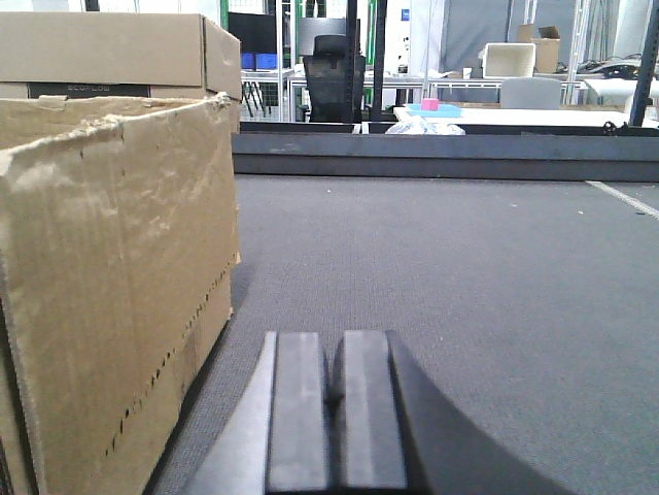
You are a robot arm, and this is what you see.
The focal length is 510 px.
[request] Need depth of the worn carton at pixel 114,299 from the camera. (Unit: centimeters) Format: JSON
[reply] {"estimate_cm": 22}
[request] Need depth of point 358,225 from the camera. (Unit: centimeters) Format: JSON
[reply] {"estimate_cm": 73}
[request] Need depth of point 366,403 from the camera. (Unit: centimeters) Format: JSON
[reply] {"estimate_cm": 9}
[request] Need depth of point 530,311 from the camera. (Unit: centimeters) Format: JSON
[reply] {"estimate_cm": 49}
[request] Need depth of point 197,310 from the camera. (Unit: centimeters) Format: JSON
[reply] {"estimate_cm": 35}
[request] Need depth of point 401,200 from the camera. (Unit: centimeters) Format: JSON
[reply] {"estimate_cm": 86}
